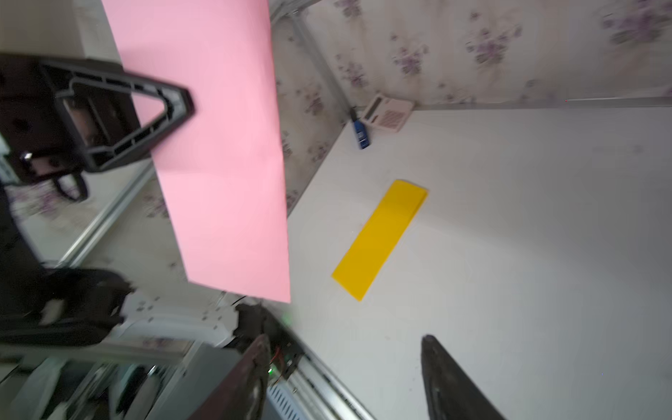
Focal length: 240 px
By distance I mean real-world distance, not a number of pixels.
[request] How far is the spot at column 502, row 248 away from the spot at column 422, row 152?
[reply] Looks like 311 mm.
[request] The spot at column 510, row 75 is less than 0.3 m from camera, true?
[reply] nope
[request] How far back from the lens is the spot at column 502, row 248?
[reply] It's roughly 450 mm from the lens.
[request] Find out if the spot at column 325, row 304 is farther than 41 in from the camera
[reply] nope
